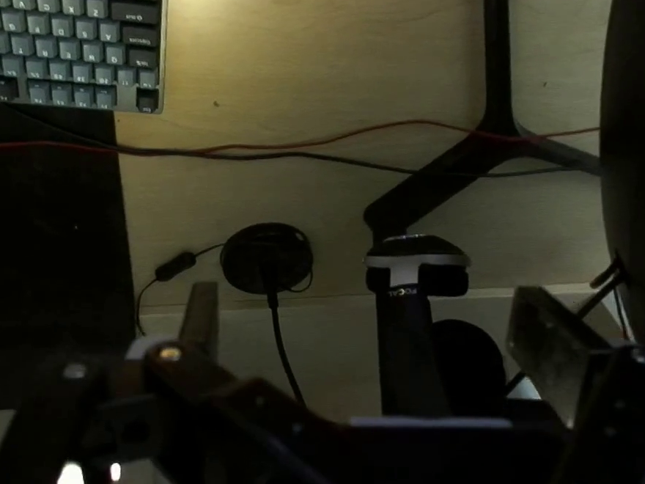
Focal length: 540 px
1. Between the spot at pixel [488, 291] and the spot at pixel [356, 19], what's closest to the camera?
The spot at pixel [356, 19] is nearer the lens.
2. What's the as-the-crow-flies distance from the spot at pixel [488, 291] to the spot at pixel [29, 85]?
Best guess: 66.8 cm.
3. As seen in the photo, which lies farther from the camera: the spot at pixel [29, 85] or the spot at pixel [168, 291]?
The spot at pixel [168, 291] is more distant.
4. How much more remote from the camera is the spot at pixel [398, 78] than the spot at pixel [638, 236]?
10.5 cm more distance.
5. Need depth of the spot at pixel [500, 64] from the camera.
I'd estimate 55.0 cm.
6. For the log: distance between the spot at pixel [638, 236] and the spot at pixel [398, 78]?
I get 25.5 cm.
7. What's the straight distance from the spot at pixel [500, 64] over to the spot at pixel [168, 291]?
Estimated: 48.7 cm.
